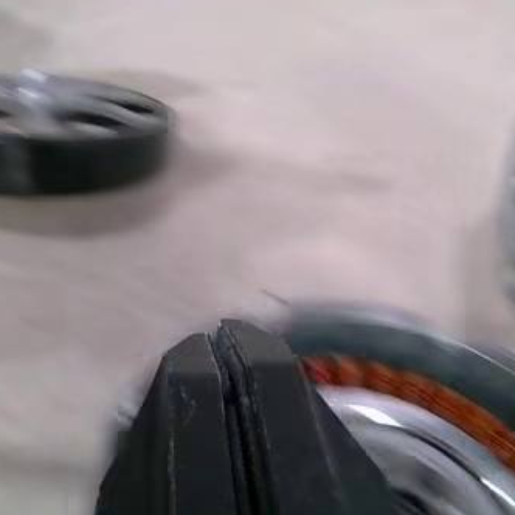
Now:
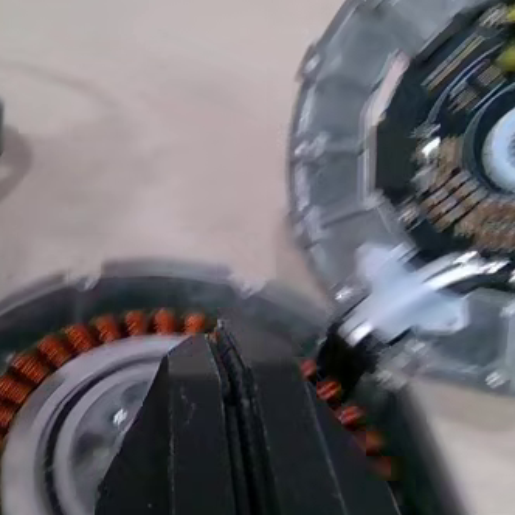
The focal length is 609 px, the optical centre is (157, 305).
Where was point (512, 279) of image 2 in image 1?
out of view
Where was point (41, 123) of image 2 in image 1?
[203, 125]
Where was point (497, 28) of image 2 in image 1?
out of view
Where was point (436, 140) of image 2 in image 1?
out of view
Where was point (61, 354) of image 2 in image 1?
hidden
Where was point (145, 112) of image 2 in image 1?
[311, 112]
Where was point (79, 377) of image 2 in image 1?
hidden
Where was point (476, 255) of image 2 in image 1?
out of view
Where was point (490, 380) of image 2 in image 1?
out of view
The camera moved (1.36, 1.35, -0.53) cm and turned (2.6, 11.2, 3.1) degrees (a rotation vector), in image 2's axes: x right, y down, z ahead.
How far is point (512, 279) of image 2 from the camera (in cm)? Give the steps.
Match in image 1: out of view, so can't triangulate
Depth ≈ 10.6 cm
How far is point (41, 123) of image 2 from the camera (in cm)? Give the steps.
Match in image 1: (203, 125)
Lens distortion: small
With the camera's turn undone = (203, 125) rotated by (-2.6, -11.2, -3.1) degrees = (75, 155)
Disparity in x = 75 − 41 = 34 px
Pixels from centre = 75 − 157 = -82 px
Depth = (focal length × move right − pixels from centre × move ahead) / disparity = (609 × 1.36 − (-82) × (-0.53)) / 34 = (828.24 − 43.46) / 34 = 784.78 / 34 = 23.1 cm
